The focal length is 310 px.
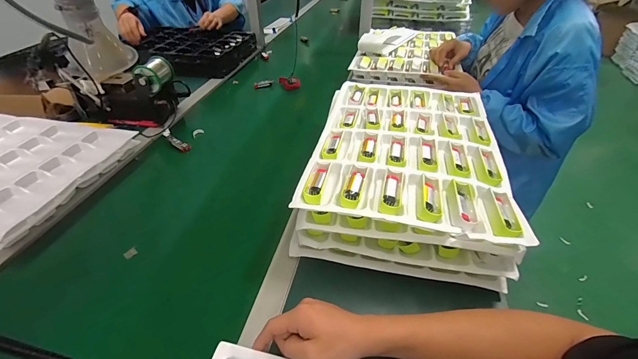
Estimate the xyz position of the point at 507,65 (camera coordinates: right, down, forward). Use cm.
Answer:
(46.9, -28.2, 77.8)

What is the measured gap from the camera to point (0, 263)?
482 mm

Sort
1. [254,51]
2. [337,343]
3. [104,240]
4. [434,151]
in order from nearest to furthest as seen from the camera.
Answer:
[337,343] < [434,151] < [104,240] < [254,51]

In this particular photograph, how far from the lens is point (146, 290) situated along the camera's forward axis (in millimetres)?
600

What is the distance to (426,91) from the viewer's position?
0.724m

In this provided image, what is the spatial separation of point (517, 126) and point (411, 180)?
0.481 meters

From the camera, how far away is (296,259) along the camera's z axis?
486 mm

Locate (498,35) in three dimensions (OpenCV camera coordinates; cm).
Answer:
(48.6, -38.8, 84.6)

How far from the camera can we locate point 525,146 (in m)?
0.830

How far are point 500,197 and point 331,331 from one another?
1.052ft

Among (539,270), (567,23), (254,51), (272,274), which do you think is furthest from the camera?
(539,270)

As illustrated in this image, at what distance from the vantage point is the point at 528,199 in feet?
3.255

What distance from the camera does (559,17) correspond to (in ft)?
2.188

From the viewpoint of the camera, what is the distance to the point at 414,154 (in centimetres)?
56.8

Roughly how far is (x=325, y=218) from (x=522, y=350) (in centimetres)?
27.6

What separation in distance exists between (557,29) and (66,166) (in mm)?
1041

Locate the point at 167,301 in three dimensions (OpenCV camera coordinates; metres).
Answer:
(-0.298, 0.240, 0.614)

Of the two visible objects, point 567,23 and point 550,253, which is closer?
point 567,23

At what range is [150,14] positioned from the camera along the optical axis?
1262mm

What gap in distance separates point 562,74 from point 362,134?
0.490 metres

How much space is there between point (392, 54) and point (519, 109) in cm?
39.8

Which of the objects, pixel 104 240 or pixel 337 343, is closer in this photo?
pixel 337 343

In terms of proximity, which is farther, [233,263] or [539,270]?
[539,270]
